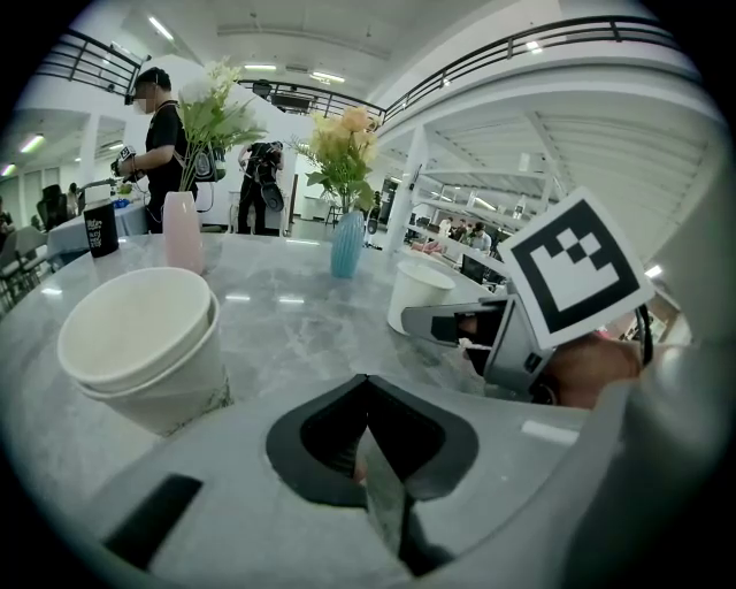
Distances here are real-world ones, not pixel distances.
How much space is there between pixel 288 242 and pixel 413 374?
1.450 ft

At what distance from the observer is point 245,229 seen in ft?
7.714

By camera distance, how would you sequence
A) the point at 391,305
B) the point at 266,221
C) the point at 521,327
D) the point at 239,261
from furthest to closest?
1. the point at 266,221
2. the point at 239,261
3. the point at 391,305
4. the point at 521,327

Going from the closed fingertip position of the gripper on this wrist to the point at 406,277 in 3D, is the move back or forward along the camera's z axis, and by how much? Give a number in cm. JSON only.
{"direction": "forward", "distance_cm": 6.9}

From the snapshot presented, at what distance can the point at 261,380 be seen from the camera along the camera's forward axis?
120 millimetres

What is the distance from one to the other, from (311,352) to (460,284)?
482 millimetres

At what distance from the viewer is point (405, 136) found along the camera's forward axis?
104.27 inches

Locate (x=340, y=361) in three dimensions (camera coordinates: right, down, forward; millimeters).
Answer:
(-27, 70, 161)

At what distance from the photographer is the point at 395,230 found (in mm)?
2773

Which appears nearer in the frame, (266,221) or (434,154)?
(266,221)

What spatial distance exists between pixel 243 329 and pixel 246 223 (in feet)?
9.872

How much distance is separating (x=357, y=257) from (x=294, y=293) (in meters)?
0.131

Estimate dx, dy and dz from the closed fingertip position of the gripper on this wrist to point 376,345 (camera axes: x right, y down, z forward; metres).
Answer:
(0.001, 0.010, 0.082)

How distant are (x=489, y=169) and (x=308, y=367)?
83.30 inches

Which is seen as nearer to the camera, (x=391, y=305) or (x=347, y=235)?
(x=391, y=305)

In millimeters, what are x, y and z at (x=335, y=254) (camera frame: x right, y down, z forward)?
(-60, -63, 306)

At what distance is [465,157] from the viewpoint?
2.854 meters

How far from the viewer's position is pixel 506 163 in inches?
96.15

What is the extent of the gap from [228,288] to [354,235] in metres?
0.215

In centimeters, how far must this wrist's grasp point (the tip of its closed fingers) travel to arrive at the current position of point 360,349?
7.4

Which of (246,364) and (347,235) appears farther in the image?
(347,235)

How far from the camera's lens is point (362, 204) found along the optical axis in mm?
284

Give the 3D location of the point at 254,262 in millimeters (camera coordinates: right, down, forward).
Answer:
(-214, -51, 292)

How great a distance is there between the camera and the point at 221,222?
2535mm

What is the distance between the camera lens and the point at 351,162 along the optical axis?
9.48 inches

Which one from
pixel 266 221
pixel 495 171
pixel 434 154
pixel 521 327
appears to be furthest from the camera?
pixel 434 154

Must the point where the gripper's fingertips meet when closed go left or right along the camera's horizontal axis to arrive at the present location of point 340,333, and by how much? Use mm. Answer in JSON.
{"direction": "left", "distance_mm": 40}
